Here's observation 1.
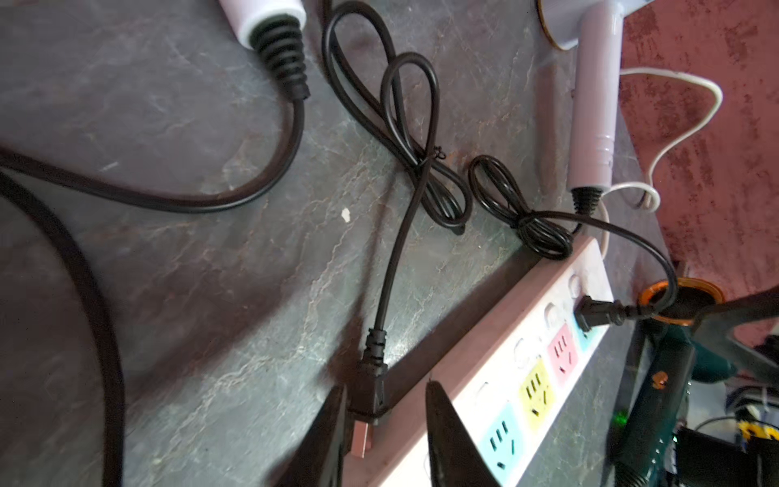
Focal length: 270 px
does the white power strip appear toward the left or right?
Right.

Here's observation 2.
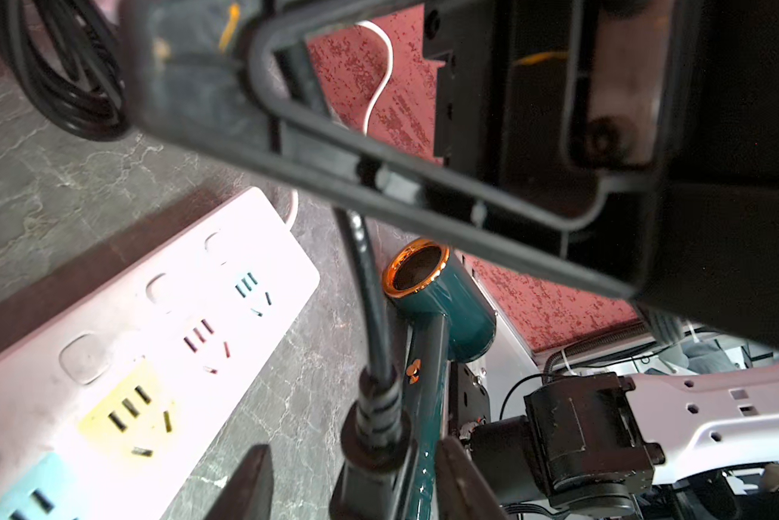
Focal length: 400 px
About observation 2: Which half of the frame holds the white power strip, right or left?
Left.

